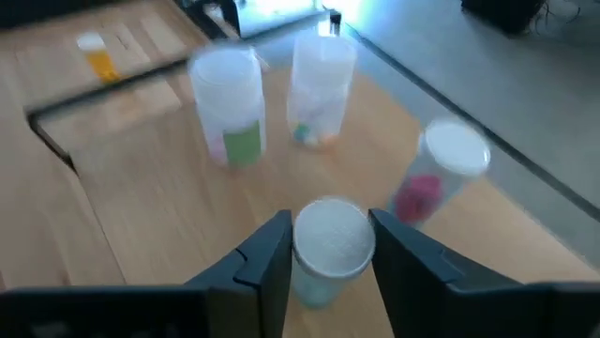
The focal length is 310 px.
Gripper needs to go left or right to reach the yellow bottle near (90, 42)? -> Left.
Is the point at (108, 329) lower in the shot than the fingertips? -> Yes.
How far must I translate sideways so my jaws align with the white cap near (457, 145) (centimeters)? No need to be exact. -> 5cm right.
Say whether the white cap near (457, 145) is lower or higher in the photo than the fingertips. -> Higher.
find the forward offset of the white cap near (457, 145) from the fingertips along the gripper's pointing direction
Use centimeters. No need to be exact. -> 2cm.
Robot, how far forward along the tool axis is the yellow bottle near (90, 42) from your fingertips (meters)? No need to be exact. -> 0.29m.
